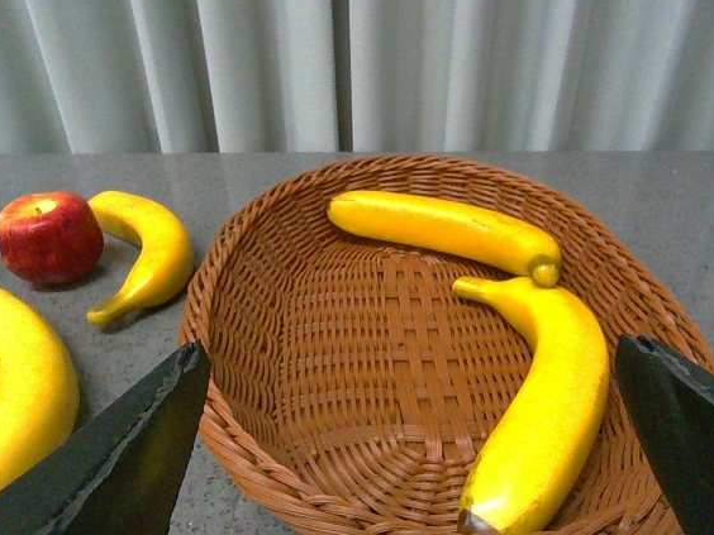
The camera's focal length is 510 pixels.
To retreat from the apple at x=50, y=240, should a gripper at the image's centre head left or right in the picture?
Right.

If a hand at the photo's centre retreats from the small banana at x=495, y=238, does it go left or right?
Left.

With y measured downward from the top of the image, whose center has the lower y number, the apple at x=50, y=240 or the larger banana at x=28, y=415?
The apple.

To get the small banana at x=495, y=238 closer to the gripper, should someone slide it left or right in the camera image?
Left.

If someone wrongly assumed the larger banana at x=28, y=415 and the small banana at x=495, y=238 were equally far from the camera, would they underestimate or overestimate how big the larger banana at x=28, y=415 is compared with the small banana at x=495, y=238?
Overestimate.

